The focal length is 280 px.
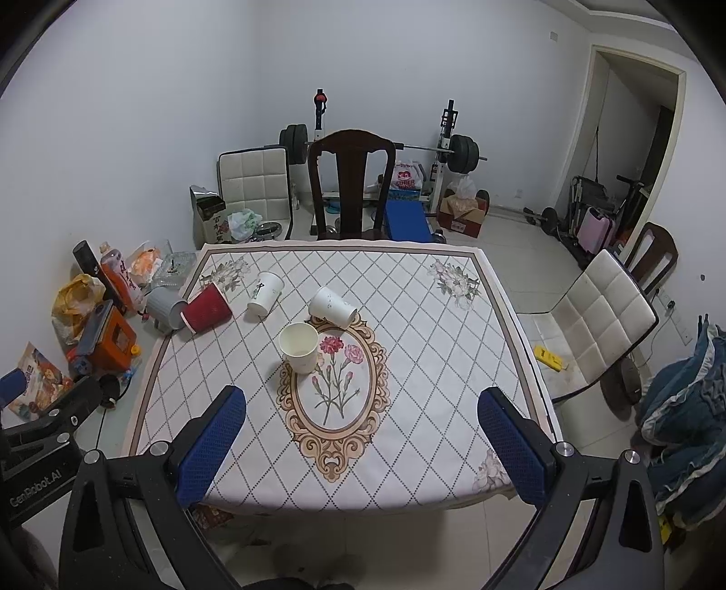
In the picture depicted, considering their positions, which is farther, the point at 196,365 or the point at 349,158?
the point at 349,158

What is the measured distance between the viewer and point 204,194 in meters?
1.075

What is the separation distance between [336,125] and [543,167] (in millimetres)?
2100

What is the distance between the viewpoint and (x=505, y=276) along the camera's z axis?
191.3 cm

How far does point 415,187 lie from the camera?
2.038 m

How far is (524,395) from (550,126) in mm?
2763

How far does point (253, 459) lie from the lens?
1.337ft

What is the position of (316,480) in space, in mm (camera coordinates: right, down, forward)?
(-73, 285, 395)

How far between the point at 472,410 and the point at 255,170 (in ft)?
4.742

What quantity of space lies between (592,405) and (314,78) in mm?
2963

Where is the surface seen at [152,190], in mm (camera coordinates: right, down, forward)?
(-764, -431, 745)

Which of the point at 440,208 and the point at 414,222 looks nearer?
the point at 414,222

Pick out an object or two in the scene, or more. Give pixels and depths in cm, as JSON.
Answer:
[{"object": "square table", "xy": [408, 318], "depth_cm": 64.1}, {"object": "barbell rack", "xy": [447, 150], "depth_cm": 184.0}, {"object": "grey cup", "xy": [165, 307], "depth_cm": 52.9}]

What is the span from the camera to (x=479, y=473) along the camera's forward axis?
40.4cm

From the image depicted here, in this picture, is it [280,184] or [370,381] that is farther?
[280,184]

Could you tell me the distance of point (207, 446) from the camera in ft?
0.265

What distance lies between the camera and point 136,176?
63.9cm

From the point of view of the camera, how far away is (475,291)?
28.09 inches
